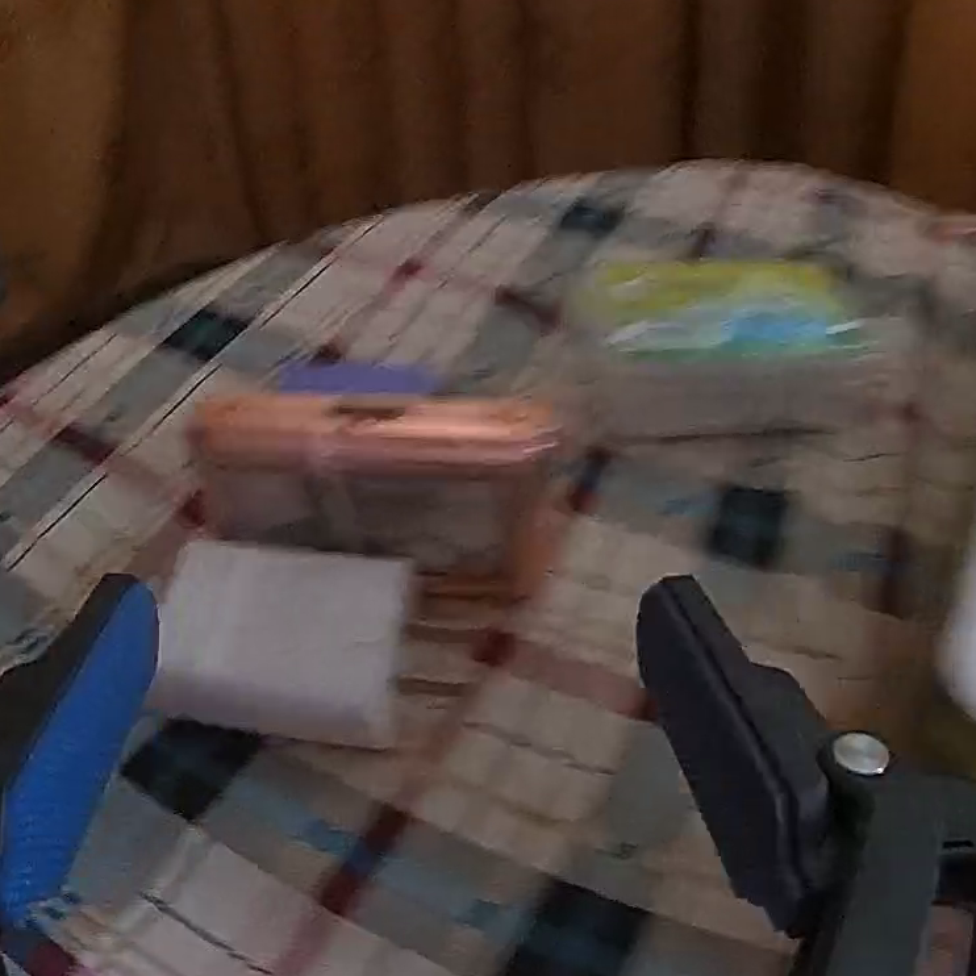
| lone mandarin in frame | no |
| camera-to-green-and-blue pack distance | 194 millimetres |
